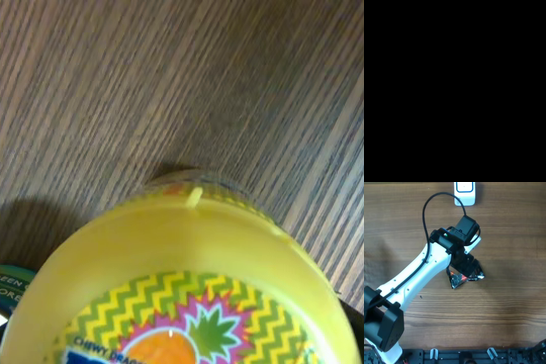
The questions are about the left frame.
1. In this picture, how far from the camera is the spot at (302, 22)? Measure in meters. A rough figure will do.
Approx. 0.12 m.
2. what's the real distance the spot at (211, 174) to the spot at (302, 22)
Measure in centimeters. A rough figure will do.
Approx. 7 cm.
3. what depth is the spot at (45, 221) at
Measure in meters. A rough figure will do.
Approx. 0.14 m.
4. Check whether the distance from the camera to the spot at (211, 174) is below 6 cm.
Nope.
